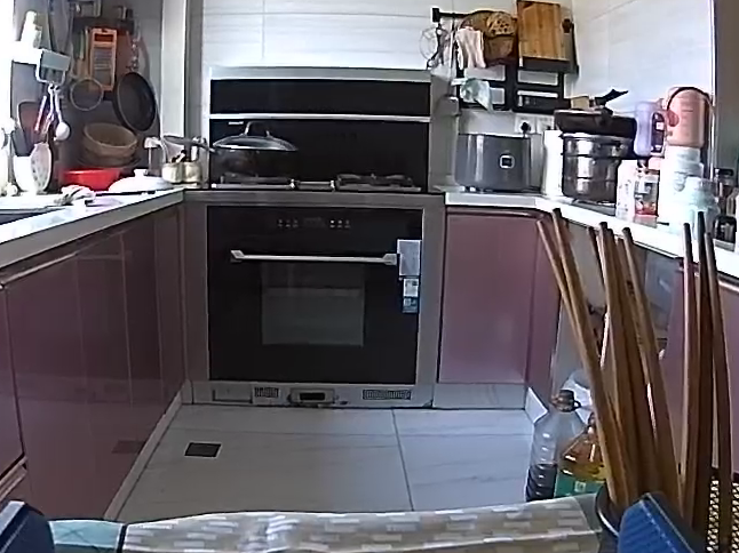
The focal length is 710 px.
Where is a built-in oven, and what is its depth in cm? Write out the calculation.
Pixel: (315, 289)
Endpoints: (192, 296), (438, 299)
Size in pixels = √((438 − 192)² + (299 − 296)²) = 246 px
Physical size ≈ 86.7 cm
Depth = focal length × physical size ÷ size in pixels = 710 × 86.7 ÷ 246 = 250.2 cm
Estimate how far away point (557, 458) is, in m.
1.733
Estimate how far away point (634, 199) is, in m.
1.890
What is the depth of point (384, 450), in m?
2.232
